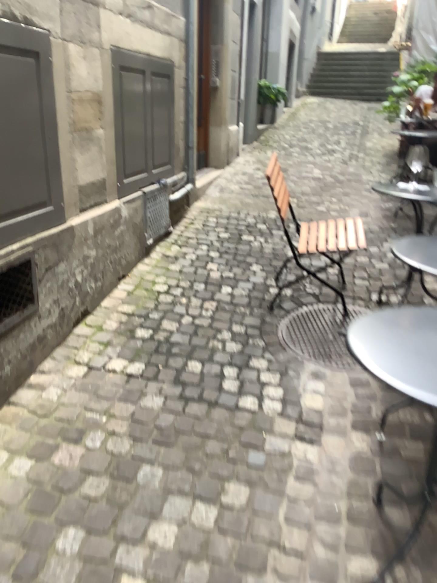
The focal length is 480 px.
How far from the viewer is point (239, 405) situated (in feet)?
7.09

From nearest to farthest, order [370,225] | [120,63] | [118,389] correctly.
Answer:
[118,389], [120,63], [370,225]

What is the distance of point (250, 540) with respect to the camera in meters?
1.57

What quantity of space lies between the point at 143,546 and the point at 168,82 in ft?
10.4

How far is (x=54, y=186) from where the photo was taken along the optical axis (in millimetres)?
2252

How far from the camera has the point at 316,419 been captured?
210 centimetres

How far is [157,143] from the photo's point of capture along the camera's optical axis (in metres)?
3.53

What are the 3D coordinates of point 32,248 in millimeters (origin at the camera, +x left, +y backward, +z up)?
(828, -2127, 164)

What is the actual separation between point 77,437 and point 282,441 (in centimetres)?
83

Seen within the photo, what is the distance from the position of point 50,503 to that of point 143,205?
84.5 inches

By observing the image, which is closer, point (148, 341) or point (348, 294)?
point (148, 341)

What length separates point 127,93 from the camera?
115 inches

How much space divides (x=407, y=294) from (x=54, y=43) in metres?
2.58

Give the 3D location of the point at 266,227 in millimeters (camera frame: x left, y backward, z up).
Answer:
(-433, -4238, 509)

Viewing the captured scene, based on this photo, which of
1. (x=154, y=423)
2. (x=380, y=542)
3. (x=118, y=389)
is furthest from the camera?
(x=118, y=389)

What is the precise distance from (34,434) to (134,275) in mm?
1487

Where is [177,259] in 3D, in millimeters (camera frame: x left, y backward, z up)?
(296, -3525, 188)

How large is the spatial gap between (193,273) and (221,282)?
0.22 meters

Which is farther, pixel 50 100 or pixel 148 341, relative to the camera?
pixel 148 341

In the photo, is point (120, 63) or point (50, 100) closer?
point (50, 100)

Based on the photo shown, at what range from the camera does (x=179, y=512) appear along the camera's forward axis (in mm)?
1646

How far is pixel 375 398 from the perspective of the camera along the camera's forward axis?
2.25 metres

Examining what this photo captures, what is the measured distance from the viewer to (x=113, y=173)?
9.42ft
